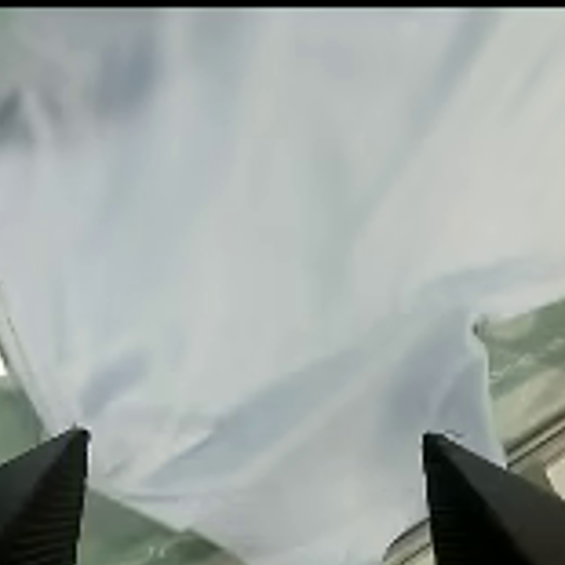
[request] Could you tell me how far apart the point at [140, 468] and the point at [442, 191] really are?
[reply] 0.161 m
[request] What is the depth value of the point at [486, 118]?
[reply] 0.351 m
[request] So how far away from us is the point at [136, 125] in this picture?
[reply] 0.235 m
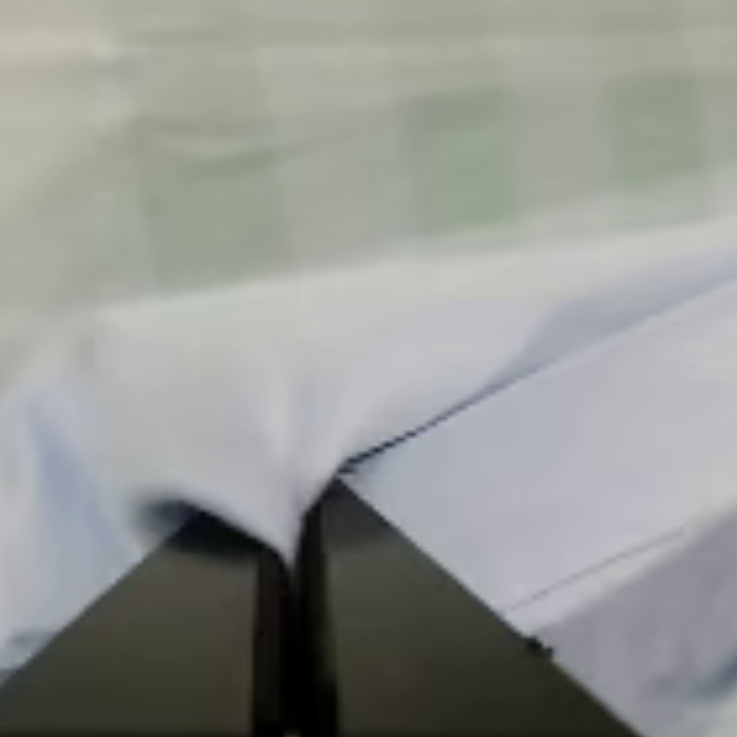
[request] Could you tell me how far apart the point at [244, 165] and the point at [718, 202] really are?
[reply] 0.157 m
[request] What is the depth value of the point at [244, 165]?
[reply] 0.305 m
[request] So how far away from us is the point at [7, 7] in this picture?
[reply] 0.277 m
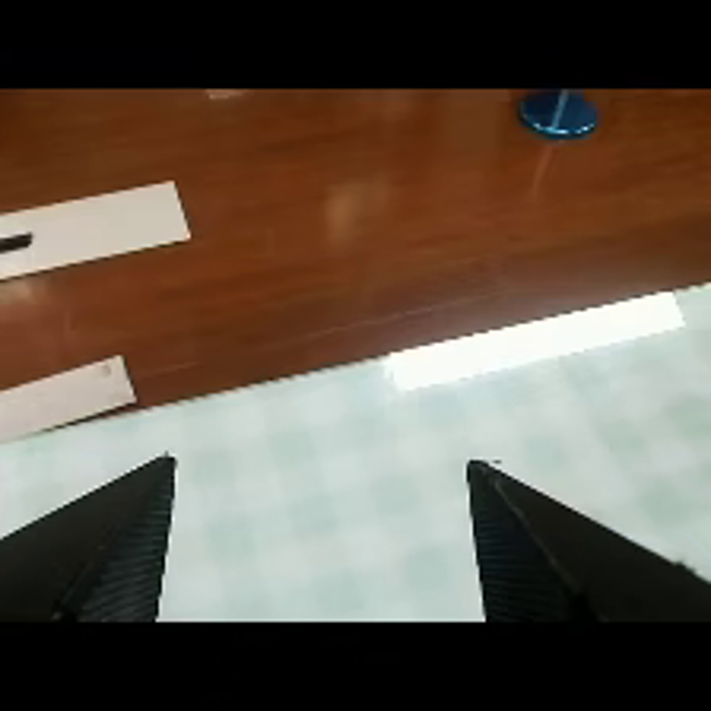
[request] Could you tell me how far apart the point at [77, 474] and the point at [372, 458] really are?
[reply] 0.270 m
[request] What is the depth value of the point at [179, 538]?
[reply] 0.660 m
[request] So how far away from us is the point at [284, 576] in this picture?
[reply] 0.642 m
